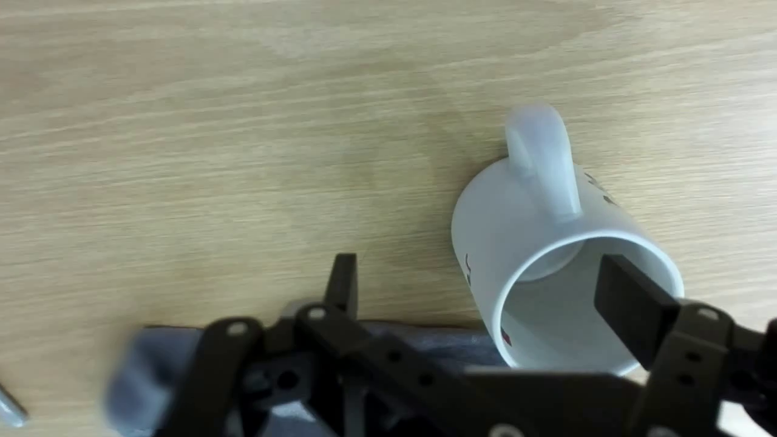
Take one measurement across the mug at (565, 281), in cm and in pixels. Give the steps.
Actual span ≈ 13.1 cm
Edges: (480, 172), (633, 368)
Apparent span = sqrt((633 - 480)^2 + (368 - 172)^2) = 249 px
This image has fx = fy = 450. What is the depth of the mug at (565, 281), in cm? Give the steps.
Distance from the camera = focal length * actual span / apparent span = 450 * 13.1 / 249 = 23.7 cm
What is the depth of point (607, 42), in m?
0.253
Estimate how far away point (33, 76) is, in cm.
25.5
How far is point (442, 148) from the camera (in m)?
0.277
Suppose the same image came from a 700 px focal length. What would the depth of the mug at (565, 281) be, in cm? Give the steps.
Distance from the camera = focal length * actual span / apparent span = 700 * 13.1 / 249 = 36.8 cm
